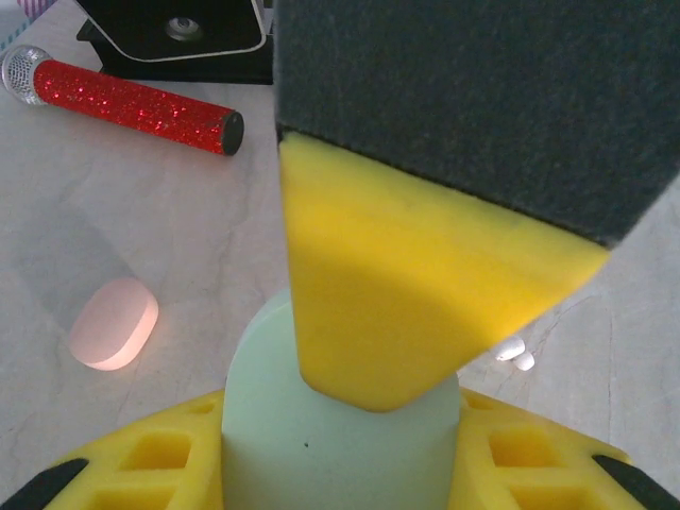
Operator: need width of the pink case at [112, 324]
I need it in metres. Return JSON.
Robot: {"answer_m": 0.045}
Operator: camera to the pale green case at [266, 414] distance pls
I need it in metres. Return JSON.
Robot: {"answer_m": 0.065}
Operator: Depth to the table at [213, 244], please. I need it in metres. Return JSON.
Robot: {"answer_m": 0.317}
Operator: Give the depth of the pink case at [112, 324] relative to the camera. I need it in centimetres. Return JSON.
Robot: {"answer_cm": 26.1}
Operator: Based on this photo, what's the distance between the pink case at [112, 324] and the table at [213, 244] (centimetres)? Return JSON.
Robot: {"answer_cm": 9.0}
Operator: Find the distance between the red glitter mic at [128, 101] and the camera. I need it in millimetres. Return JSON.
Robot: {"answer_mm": 348}
